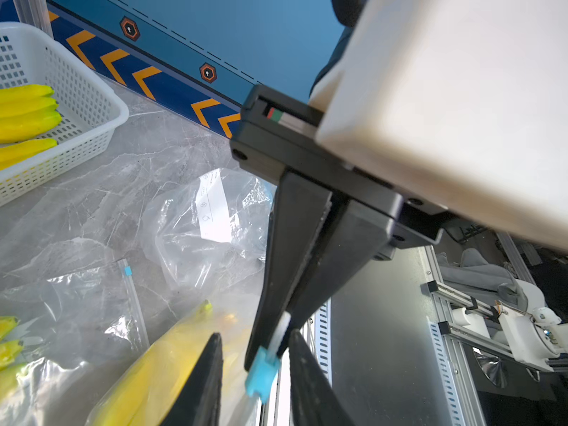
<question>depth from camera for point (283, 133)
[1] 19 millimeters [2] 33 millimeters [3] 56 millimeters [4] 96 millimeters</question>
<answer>[4] 96 millimeters</answer>
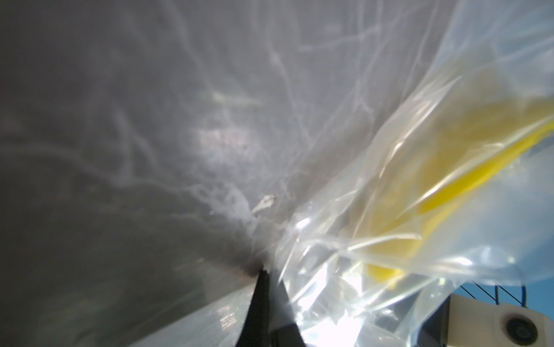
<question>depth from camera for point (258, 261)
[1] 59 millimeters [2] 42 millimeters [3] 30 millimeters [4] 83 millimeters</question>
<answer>[4] 83 millimeters</answer>
